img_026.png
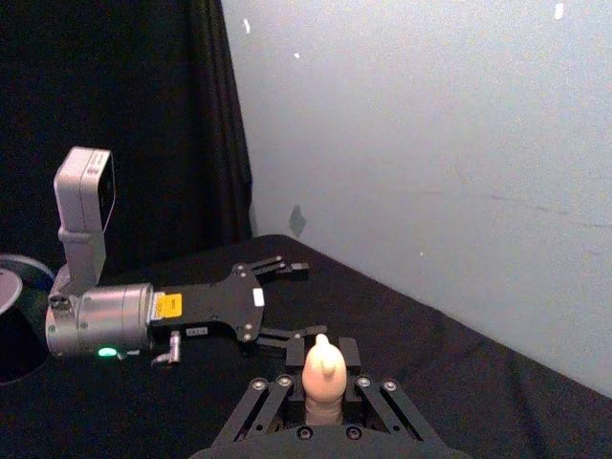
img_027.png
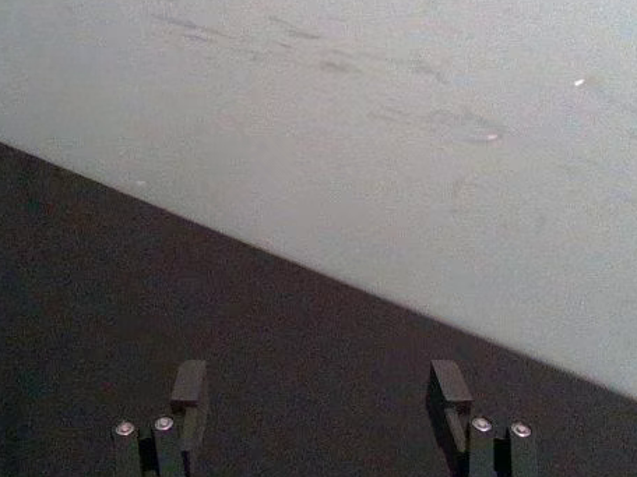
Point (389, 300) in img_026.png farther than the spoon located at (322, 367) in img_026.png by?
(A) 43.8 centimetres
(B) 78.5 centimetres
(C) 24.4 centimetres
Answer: (A)
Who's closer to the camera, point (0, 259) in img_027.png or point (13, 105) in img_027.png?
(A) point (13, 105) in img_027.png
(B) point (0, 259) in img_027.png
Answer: (B)
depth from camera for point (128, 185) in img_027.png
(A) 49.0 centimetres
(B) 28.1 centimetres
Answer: (A)
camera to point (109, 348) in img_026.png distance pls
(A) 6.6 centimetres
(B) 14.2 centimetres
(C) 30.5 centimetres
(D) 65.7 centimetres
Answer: (C)
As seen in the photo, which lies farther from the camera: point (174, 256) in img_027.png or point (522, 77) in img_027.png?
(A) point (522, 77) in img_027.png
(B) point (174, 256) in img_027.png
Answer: (B)
